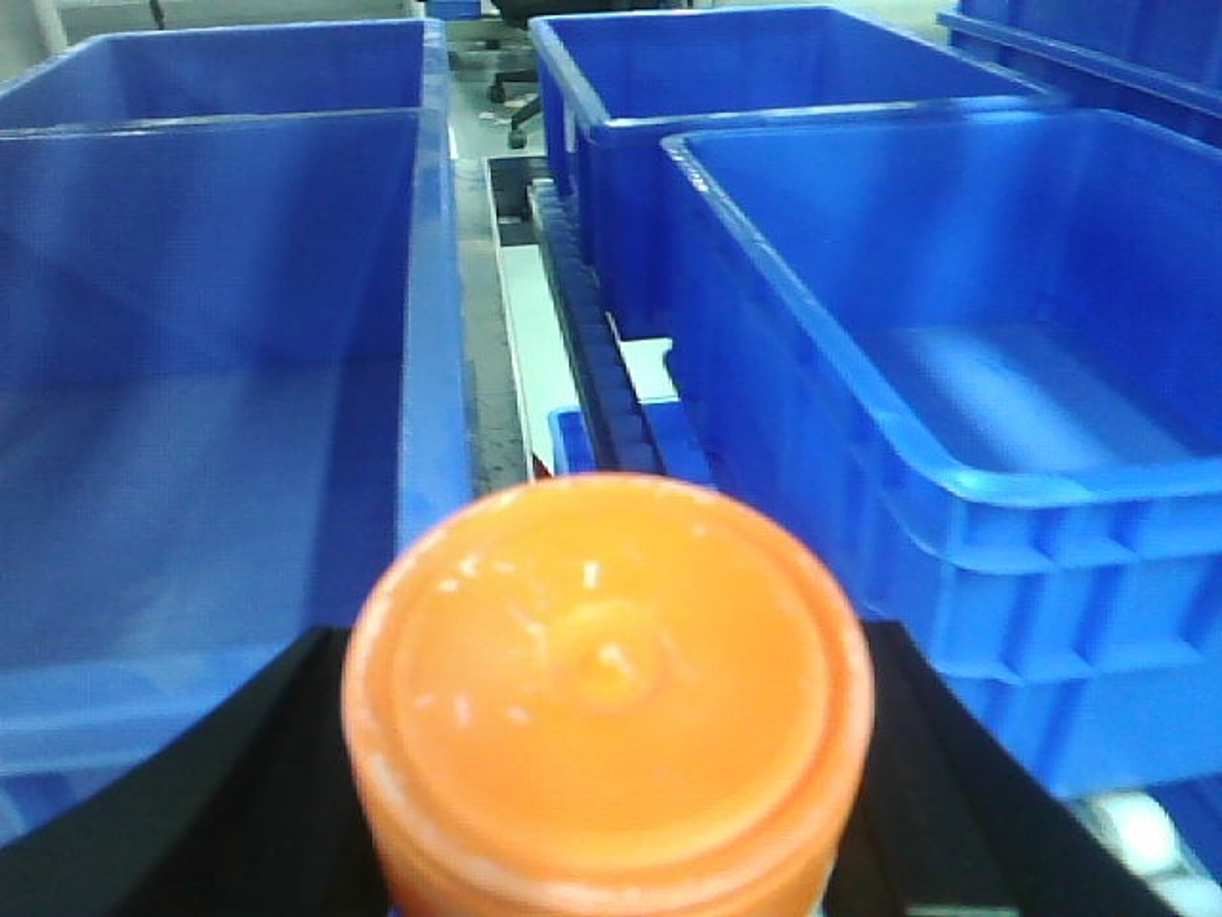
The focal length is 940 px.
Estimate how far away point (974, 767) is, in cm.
8.5
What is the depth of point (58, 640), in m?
0.446
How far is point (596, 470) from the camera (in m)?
0.593
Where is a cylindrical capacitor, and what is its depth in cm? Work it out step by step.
Pixel: (606, 688)
Edge pixels: (342, 694), (873, 694)
Size in the image = 873 - 342 = 531 px
True size ~ 4.9 cm
Distance from the camera = focal length * true size / size in the image = 940 * 4.9 / 531 = 8.7 cm
